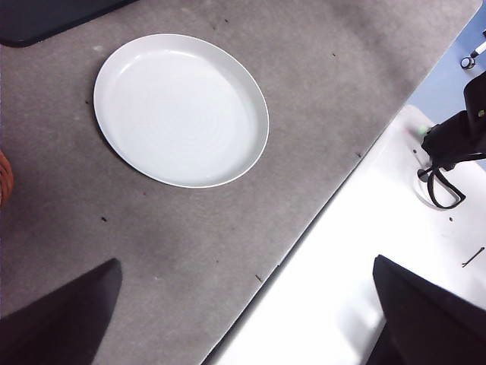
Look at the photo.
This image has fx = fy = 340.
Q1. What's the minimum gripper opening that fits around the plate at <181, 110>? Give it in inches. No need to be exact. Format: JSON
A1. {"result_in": 7}

